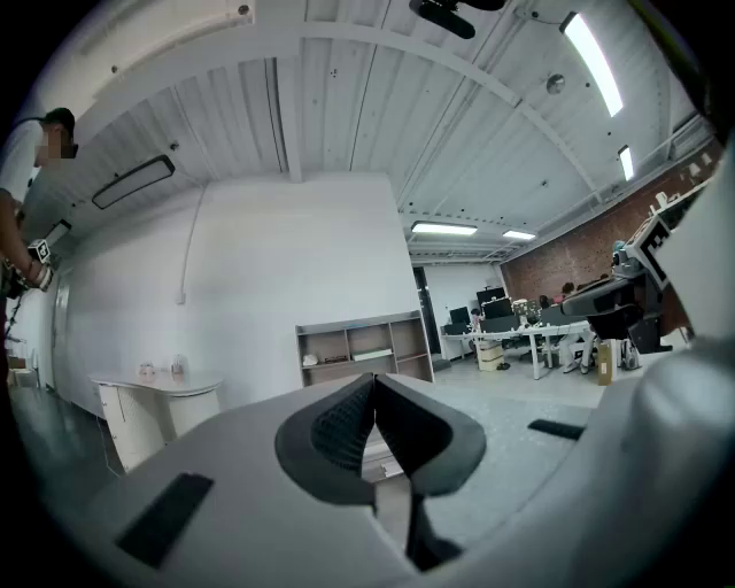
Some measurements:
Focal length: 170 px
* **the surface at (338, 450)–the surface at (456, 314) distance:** 4.09 meters
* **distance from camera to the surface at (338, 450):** 0.06 meters
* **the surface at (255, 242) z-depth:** 1.20 meters
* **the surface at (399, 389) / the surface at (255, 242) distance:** 1.51 meters
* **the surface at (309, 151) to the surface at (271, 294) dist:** 1.34 meters
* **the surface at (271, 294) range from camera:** 1.15 meters
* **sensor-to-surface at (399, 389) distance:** 0.08 meters
